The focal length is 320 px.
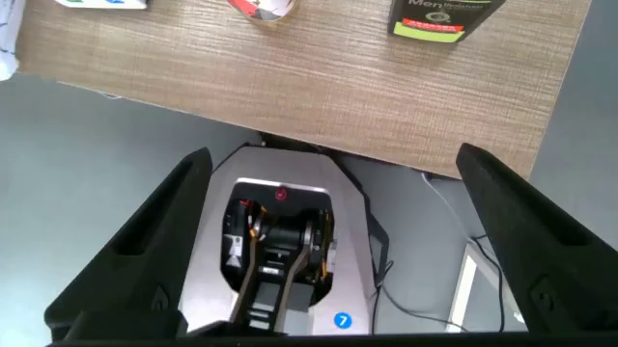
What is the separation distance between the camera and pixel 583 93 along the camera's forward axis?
892 millimetres

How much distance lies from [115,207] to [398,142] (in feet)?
4.090

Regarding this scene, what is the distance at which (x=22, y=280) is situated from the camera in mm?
1308

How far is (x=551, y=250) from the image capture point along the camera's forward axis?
7.5 centimetres

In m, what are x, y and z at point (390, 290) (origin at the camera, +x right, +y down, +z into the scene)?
(0.262, 0.380, 1.015)

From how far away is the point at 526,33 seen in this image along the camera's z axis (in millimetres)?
263

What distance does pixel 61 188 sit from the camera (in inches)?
49.14

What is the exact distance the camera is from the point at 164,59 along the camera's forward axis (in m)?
0.327

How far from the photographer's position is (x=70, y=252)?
1.257 meters

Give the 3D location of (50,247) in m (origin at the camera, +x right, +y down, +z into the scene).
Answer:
(-1.048, 0.303, 1.272)

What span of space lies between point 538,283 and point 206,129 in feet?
3.751

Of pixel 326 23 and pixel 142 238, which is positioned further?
pixel 326 23

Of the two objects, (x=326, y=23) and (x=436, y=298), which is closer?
(x=326, y=23)

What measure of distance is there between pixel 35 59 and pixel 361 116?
0.370m

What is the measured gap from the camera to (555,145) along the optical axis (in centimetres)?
91.6

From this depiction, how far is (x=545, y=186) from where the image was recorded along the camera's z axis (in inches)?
36.69

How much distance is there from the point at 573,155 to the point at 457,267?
1.521 feet

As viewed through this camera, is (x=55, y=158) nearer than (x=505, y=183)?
No

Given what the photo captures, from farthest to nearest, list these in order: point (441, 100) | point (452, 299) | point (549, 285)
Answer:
point (452, 299) → point (441, 100) → point (549, 285)

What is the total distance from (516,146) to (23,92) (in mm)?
1706

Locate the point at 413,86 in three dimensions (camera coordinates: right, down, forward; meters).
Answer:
(0.094, -0.078, 0.284)

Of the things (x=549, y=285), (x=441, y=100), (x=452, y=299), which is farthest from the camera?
(x=452, y=299)

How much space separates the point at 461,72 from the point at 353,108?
0.318 feet
